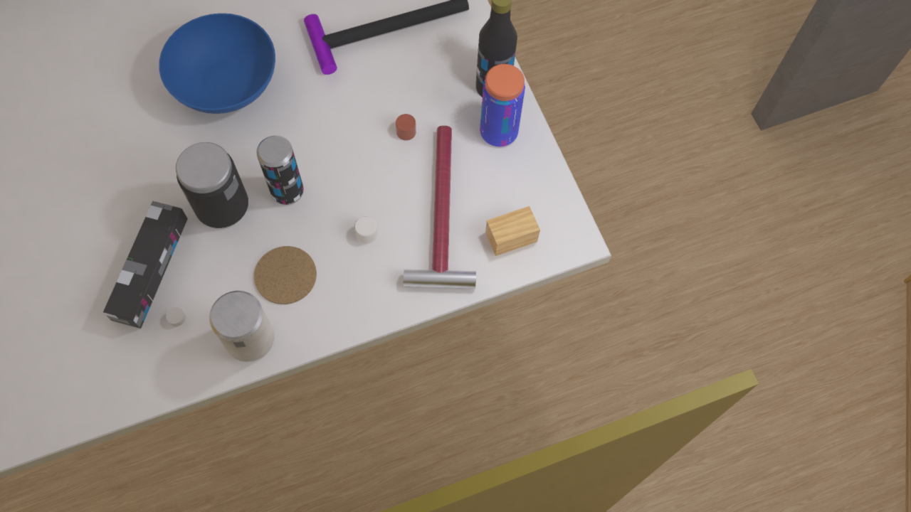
How far is the surface at (176, 316) from me, looking through this camera? Tell me briefly. -> The camera is 1.40 meters from the surface at (176, 316).
What's the depth to the bottle at (495, 41)? Tell me briefly. -> Around 1.43 meters.
Say which is more distant from the camera: the surface at (56, 3) or the can at (280, 169). Tell me briefly. -> The surface at (56, 3) is farther.
Report the point-to-point distance between the block at (512, 230) and the surface at (240, 72). Tell me briefly. -> Roughly 0.55 meters.
From the camera's viewpoint, is the surface at (459, 119) closer in than the surface at (702, 263)? -> yes
please estimate depth for the block at (512, 230)
Tell me briefly. -> Around 1.43 meters.
i need the depth for the cap at (176, 316)
Tell me briefly. -> Estimated at 1.40 meters.
